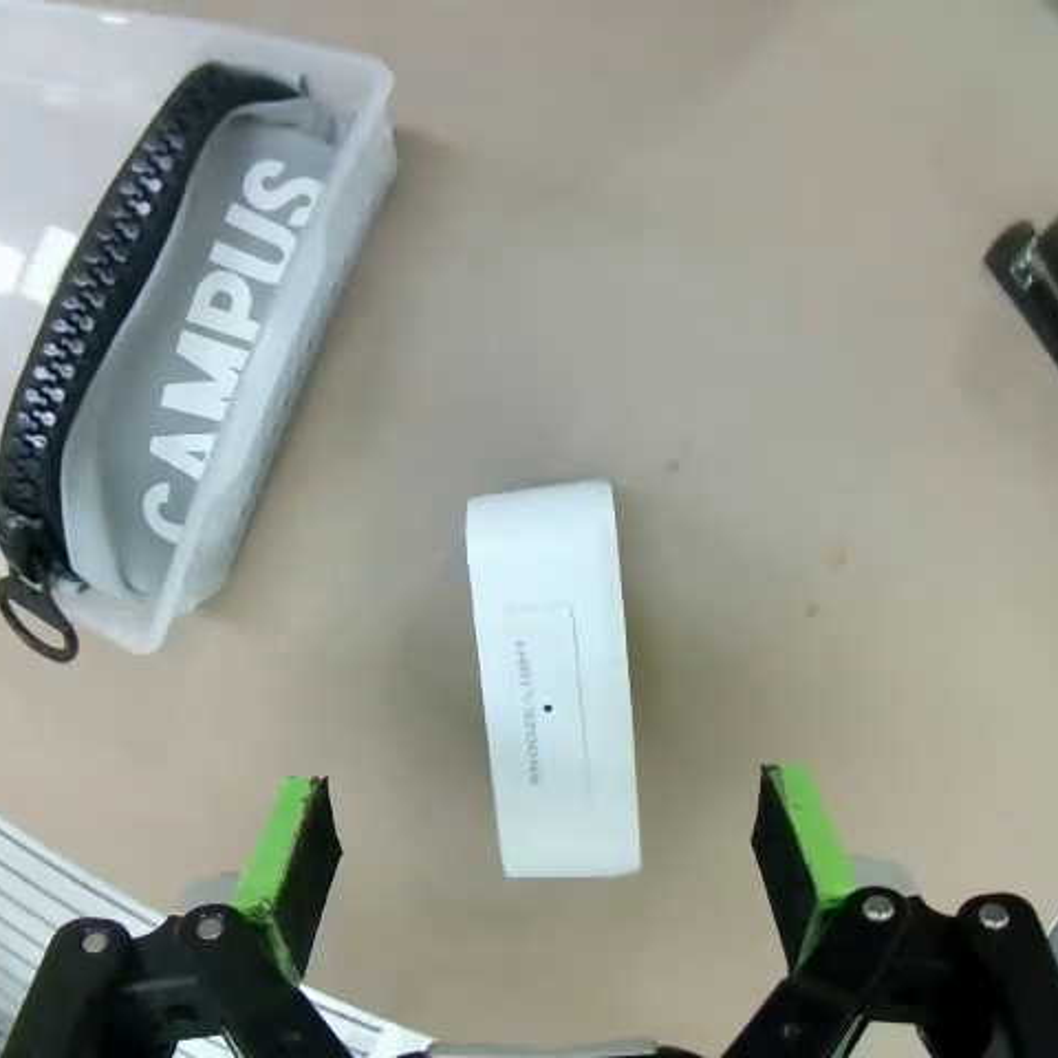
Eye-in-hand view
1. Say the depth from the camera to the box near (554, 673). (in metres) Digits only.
0.246
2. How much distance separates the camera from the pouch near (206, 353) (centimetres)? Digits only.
27.1
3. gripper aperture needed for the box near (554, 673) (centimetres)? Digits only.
4.6
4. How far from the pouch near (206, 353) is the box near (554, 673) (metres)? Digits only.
0.167
